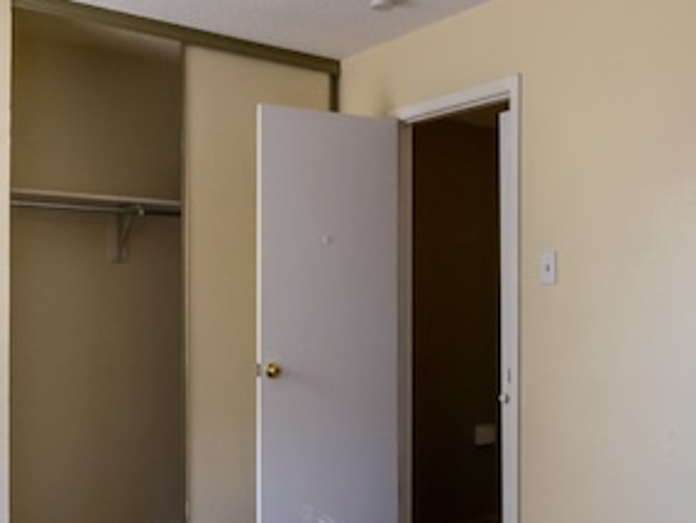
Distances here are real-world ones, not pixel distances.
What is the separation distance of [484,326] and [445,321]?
0.33 meters

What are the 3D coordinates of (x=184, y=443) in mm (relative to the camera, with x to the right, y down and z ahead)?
(-758, 843, 3500)

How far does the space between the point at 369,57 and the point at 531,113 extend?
1132 millimetres

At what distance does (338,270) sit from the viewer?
3.51m

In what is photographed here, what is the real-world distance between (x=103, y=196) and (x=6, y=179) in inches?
28.0

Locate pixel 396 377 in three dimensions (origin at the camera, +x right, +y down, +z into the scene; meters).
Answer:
(0.23, 0.56, 3.69)

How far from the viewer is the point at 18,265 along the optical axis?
3.65 metres

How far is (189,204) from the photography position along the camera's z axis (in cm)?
356

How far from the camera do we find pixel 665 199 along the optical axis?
8.48 ft

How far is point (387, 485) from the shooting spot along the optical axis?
362 cm

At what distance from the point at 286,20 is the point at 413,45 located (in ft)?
2.01

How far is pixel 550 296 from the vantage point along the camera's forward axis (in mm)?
2949

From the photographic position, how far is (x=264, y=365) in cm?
330

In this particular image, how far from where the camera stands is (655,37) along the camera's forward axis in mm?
2627

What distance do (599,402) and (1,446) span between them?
229cm

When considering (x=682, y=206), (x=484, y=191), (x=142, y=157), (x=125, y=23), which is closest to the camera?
(x=682, y=206)

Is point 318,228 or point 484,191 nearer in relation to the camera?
point 318,228

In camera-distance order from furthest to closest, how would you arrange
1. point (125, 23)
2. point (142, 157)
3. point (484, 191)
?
point (484, 191) → point (142, 157) → point (125, 23)

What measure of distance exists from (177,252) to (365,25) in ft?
5.10

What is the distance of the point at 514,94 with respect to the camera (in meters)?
3.12

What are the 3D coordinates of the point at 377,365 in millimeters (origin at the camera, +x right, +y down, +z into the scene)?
(136, 493, 3606)

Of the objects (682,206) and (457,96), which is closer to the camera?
(682,206)

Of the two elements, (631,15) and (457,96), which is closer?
(631,15)
